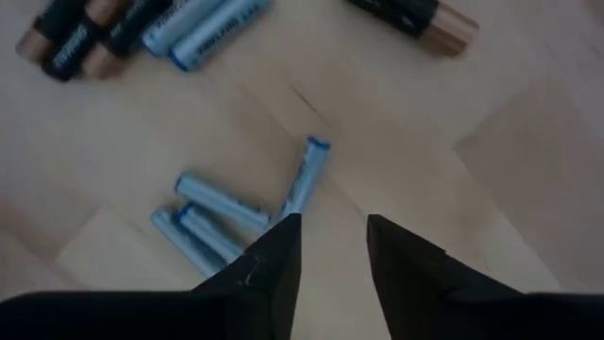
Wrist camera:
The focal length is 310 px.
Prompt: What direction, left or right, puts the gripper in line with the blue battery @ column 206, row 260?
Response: left

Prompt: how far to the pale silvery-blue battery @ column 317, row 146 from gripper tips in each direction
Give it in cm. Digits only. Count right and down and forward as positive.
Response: -0.5, -2.2, +2.4

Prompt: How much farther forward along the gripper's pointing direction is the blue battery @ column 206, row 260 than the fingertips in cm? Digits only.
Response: 2.2

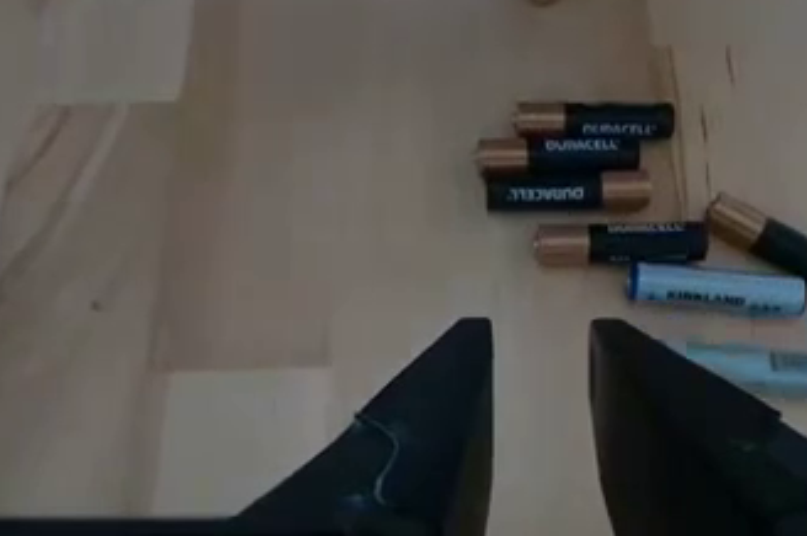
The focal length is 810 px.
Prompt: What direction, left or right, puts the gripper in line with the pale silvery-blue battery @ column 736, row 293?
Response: right

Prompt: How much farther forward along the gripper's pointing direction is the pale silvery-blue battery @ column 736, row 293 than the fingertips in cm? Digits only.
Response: 8.1

